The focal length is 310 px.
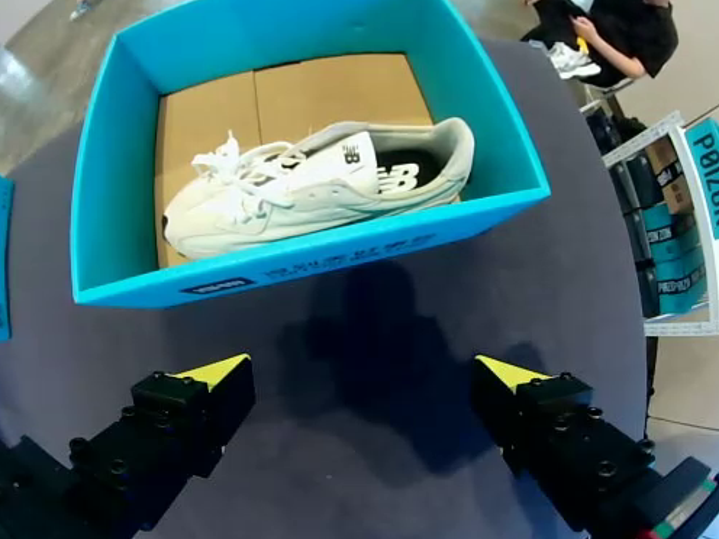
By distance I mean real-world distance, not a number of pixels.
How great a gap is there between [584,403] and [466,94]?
0.929 feet

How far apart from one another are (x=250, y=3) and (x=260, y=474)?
52.4 cm

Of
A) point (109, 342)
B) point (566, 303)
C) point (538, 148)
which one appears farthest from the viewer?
point (538, 148)

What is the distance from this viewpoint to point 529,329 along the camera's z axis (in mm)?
324

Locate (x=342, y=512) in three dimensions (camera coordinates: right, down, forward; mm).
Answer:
(-21, 292, 280)

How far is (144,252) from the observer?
10.40 inches

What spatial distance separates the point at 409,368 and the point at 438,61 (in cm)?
34.1

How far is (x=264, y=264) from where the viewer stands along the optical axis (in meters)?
0.191

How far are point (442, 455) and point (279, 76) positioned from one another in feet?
1.662

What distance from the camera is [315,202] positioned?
0.211 m

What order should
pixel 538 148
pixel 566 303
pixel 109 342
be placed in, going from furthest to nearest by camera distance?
1. pixel 538 148
2. pixel 566 303
3. pixel 109 342

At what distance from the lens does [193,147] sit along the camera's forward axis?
307 millimetres

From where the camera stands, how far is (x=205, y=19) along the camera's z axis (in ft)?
0.715

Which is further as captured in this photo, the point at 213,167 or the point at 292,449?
the point at 292,449

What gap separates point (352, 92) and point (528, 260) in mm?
301

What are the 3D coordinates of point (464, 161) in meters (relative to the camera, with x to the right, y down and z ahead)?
(0.080, -0.082, 0.213)

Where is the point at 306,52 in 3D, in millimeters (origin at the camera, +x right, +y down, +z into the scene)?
(-71, -280, 320)

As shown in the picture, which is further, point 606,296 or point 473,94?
point 606,296

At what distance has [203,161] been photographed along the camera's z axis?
217 millimetres

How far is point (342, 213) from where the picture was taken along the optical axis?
22.3 centimetres

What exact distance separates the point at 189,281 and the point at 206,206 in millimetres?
80

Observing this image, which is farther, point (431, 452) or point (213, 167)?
point (431, 452)

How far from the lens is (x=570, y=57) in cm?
66.4
